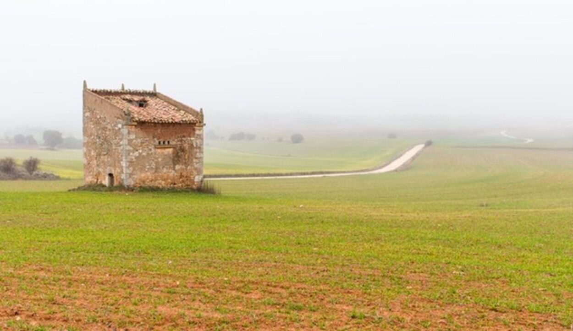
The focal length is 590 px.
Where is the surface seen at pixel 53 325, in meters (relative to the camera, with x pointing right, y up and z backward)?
(-3.80, -2.62, -9.64)

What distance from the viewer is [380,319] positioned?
418 inches

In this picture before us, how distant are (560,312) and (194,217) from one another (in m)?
14.2

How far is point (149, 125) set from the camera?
3153cm

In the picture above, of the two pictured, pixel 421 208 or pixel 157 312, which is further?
pixel 421 208

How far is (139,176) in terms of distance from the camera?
31234mm

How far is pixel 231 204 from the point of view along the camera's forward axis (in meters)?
27.4

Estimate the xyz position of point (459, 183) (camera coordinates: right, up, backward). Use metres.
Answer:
(16.64, -1.77, -56.88)

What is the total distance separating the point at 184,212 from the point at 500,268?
43.2 ft

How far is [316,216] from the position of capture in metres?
23.6

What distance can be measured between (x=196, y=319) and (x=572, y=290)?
321 inches

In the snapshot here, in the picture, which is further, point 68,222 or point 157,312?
point 68,222

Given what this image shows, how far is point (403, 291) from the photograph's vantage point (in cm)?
1241

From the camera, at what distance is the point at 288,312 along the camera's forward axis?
10891mm

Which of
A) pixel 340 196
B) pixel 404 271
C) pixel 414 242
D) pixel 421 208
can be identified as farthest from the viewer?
pixel 340 196

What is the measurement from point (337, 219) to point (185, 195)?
1138cm

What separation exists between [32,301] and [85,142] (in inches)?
1034

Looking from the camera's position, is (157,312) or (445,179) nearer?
(157,312)

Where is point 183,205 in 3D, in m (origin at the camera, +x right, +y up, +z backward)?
(-4.63, -1.79, -26.41)

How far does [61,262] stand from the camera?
13906mm

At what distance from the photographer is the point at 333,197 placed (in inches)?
1758

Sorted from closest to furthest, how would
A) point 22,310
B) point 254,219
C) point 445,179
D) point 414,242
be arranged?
point 22,310 → point 414,242 → point 254,219 → point 445,179

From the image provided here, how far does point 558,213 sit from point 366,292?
17269 mm
